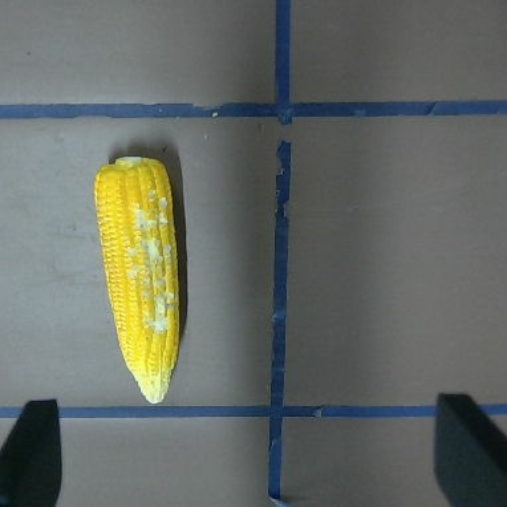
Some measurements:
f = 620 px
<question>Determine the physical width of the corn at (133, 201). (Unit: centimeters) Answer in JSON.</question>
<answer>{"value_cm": 4.7}</answer>
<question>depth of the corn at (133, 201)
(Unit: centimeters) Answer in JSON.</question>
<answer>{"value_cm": 39.6}</answer>
